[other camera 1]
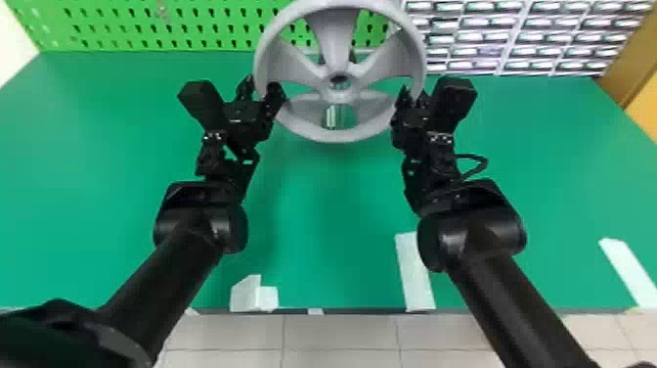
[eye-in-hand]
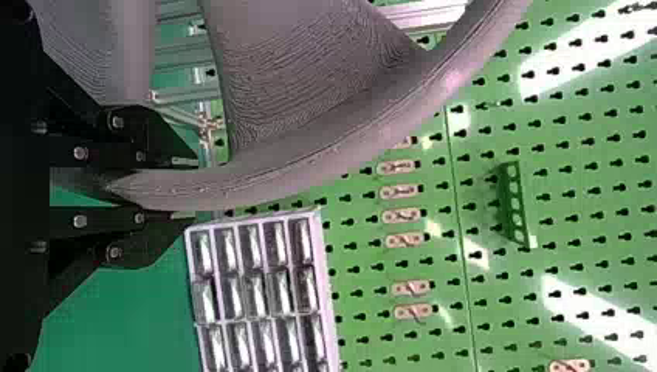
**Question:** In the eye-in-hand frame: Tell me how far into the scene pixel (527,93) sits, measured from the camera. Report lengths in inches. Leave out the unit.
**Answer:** 26

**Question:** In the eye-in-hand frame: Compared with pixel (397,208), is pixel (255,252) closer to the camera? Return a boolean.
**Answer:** True

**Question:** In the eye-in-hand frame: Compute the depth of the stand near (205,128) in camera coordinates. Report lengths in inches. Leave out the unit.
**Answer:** 27

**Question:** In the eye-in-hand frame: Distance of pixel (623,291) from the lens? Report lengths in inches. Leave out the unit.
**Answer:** 26

